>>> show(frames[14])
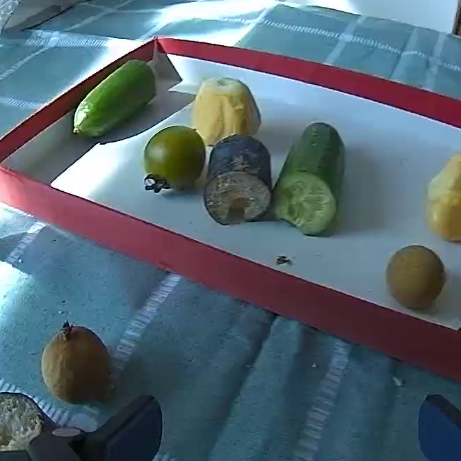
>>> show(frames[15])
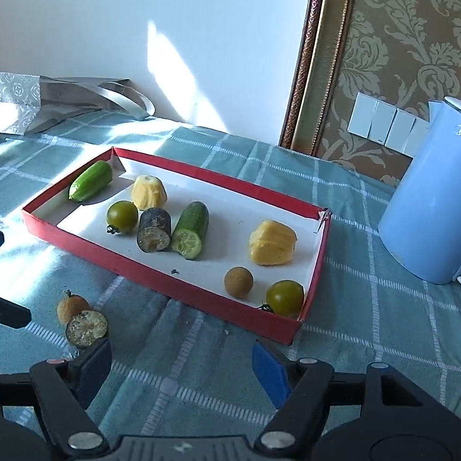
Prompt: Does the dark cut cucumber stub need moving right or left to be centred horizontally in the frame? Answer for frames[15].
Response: right

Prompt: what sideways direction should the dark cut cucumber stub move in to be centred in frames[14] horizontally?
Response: left

